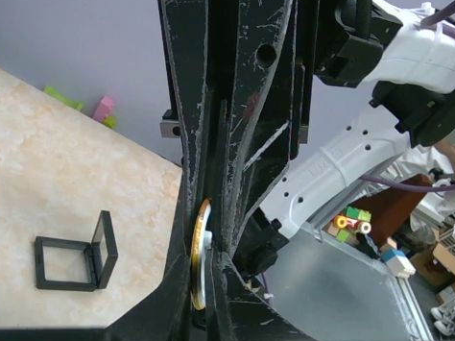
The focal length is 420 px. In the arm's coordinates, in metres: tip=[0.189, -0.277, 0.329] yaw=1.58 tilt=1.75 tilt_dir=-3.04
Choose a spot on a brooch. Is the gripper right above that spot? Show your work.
Brooch: at (201, 253)
Spot straight below the gripper: below the image
Gap right in the image ≈ -0.001 m
Gap up in the image ≈ 0.003 m
Image right, in the arm's axes = (cos(yaw), sin(yaw)) = (cos(1.58), sin(1.58)) = (-0.009, 1.000)
Image up, in the arm's axes = (-sin(yaw), cos(yaw)) = (-1.000, -0.009)
Move = gap right × image right + gap up × image up = -0.001 × (-0.009, 1.000) + 0.003 × (-1.000, -0.009) = (-0.003, -0.001) m
New position = tip + move = (0.189, -0.277) + (-0.003, -0.001) = (0.186, -0.278) m
Distance to move = √((-0.003)² + (-0.001)²) = 0.003 m
Lined up (within 0.02 m)? 0.003 < 0.02, so yes
